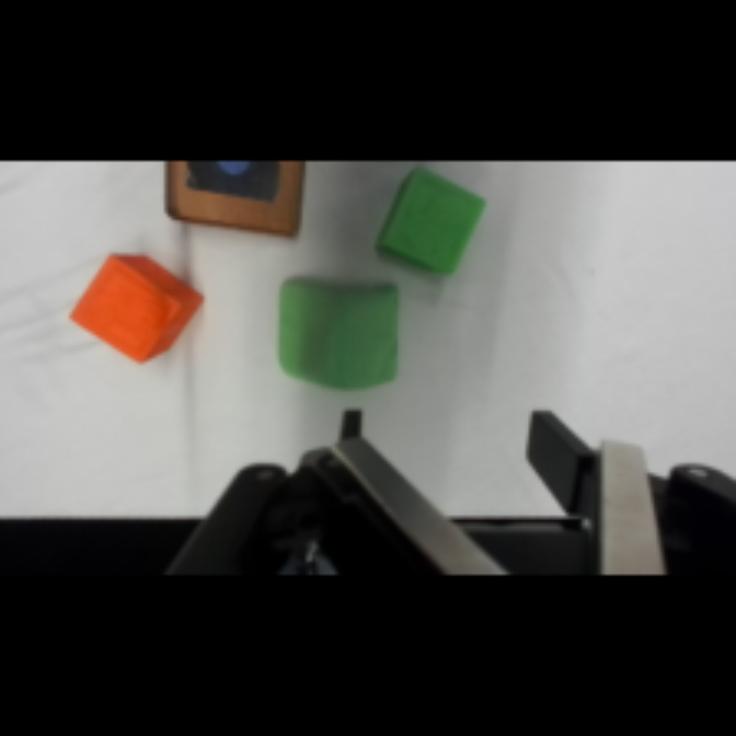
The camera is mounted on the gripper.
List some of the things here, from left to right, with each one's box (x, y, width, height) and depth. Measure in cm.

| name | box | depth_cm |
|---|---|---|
| orange cube | [72, 256, 132, 105] | 27.4 |
| brown wooden box | [168, 161, 138, 76] | 27.9 |
| green cloth | [279, 279, 119, 112] | 30.1 |
| green cube | [378, 168, 108, 105] | 27.7 |

